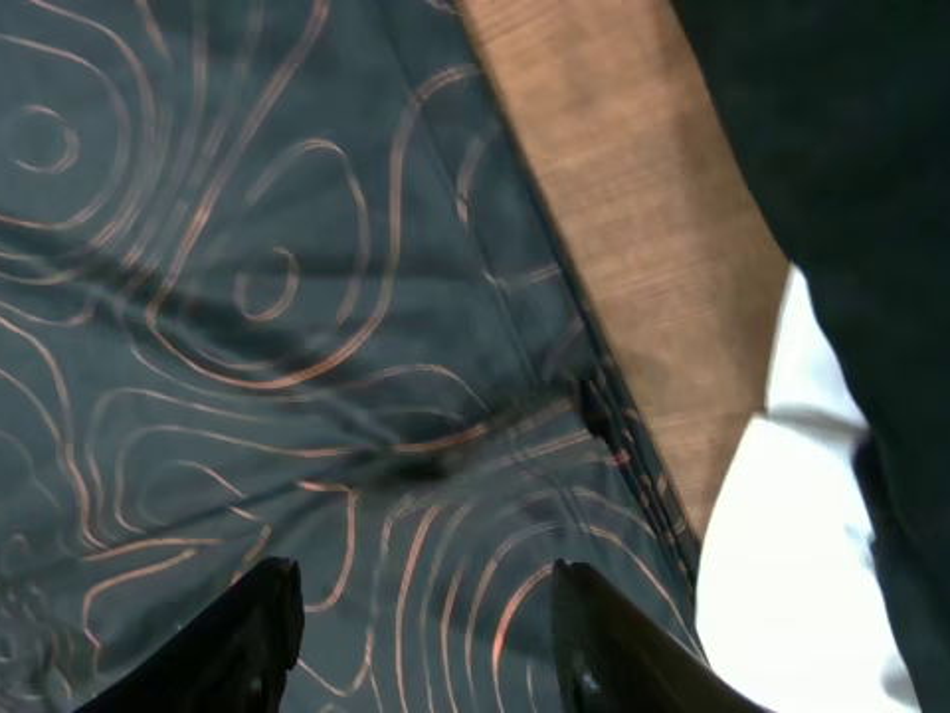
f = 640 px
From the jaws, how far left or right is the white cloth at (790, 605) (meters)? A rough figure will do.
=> 0.09 m to the right
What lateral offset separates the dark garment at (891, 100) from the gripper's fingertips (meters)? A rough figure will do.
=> 0.09 m to the right
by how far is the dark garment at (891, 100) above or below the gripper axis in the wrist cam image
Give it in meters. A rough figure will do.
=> 0.06 m up
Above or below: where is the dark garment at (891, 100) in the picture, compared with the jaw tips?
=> above
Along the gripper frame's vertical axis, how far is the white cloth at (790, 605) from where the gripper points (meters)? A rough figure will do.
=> 0.05 m down
